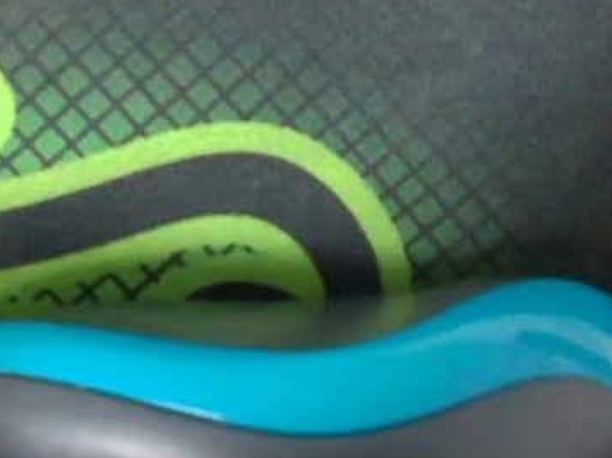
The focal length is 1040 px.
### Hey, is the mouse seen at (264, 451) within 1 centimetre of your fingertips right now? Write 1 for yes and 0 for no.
0

